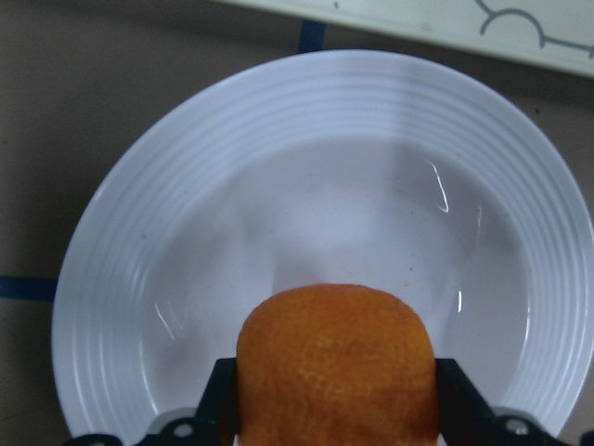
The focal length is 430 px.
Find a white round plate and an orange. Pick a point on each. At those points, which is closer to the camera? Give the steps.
White round plate: at (376, 169), depth ≈ 17.2 cm
Orange: at (337, 361), depth ≈ 12.7 cm
Comparison: 12.7 < 17.2
Closer: orange
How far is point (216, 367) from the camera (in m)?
0.145
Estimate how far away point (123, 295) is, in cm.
15.8
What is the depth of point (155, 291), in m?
0.163
